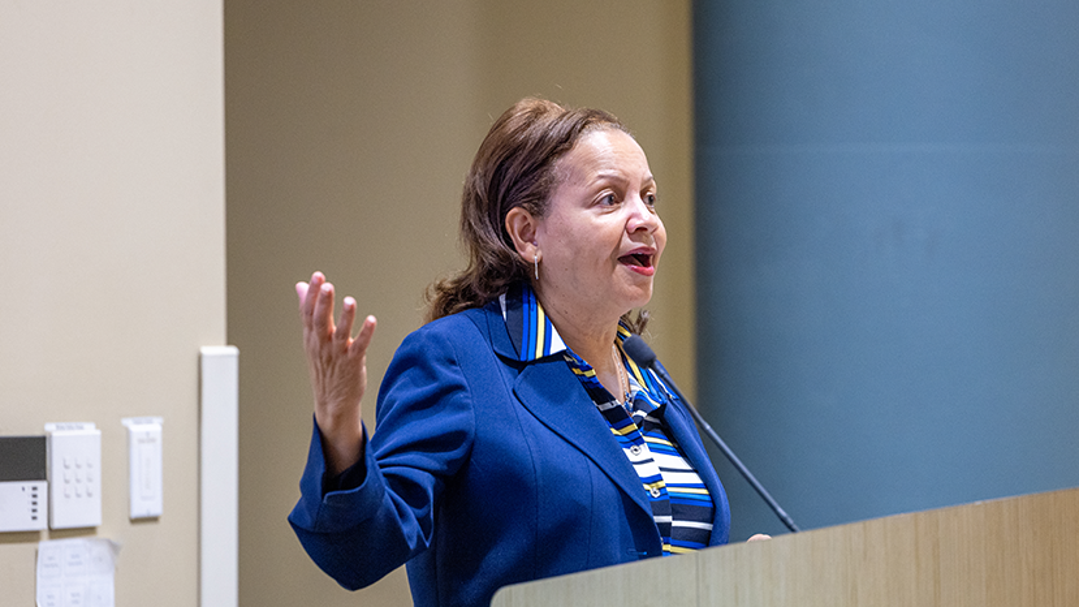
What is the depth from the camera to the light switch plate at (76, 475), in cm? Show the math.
Opposite edges: (72, 422), (77, 527)
True size parallel to the image plane ≈ 11.0 cm
Apparent size = √((77 − 72)² + (527 − 422)²) = 105 px
Focal length ≈ 6490 px
Depth = focal length × true size ÷ apparent size = 6490 × 11.0 ÷ 105 = 679.9 cm
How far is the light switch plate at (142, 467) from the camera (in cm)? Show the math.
Opposite edges: (142, 416), (150, 517)
True size parallel to the image plane ≈ 10.7 cm
Apparent size = √((150 − 142)² + (517 − 416)²) = 101 px
Depth = focal length × true size ÷ apparent size = 6490 × 10.7 ÷ 101 = 687.6 cm
